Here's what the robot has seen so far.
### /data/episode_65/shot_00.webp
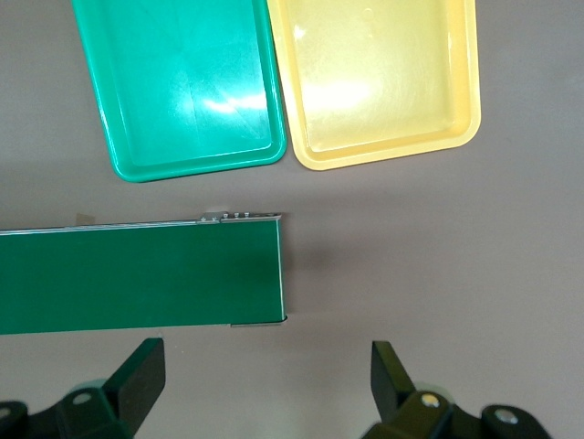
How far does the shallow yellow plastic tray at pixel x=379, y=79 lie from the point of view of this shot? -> Close to 19.6 inches.
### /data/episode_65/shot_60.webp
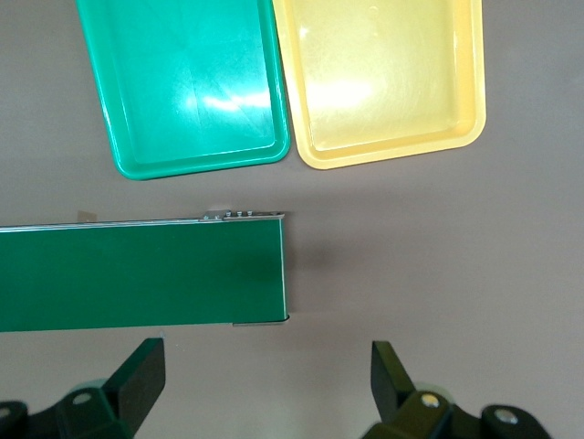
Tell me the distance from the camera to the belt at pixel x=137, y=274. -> That's 19.1 inches.
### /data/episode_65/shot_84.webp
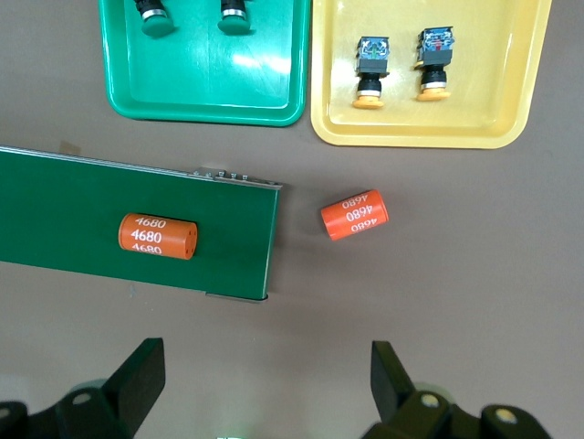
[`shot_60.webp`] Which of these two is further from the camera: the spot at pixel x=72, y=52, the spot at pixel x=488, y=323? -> the spot at pixel x=488, y=323
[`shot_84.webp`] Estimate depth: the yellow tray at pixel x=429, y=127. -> Somewhere near 18.0 inches.
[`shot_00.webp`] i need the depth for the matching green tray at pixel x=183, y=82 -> Estimated at 19.7 inches.
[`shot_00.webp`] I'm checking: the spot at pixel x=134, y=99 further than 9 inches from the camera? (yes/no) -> Yes.
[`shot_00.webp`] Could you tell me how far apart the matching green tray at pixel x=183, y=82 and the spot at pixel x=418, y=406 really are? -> roughly 20.0 inches
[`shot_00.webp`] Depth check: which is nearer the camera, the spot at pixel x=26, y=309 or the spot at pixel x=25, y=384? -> That's the spot at pixel x=26, y=309.
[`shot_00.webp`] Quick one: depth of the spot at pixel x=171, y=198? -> Maybe 21.1 inches.
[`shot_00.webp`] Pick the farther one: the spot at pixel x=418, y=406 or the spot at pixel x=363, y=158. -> The spot at pixel x=363, y=158 is farther.
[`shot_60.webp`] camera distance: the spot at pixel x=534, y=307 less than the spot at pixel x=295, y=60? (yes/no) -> No.
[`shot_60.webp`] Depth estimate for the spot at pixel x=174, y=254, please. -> About 18.9 inches from the camera.
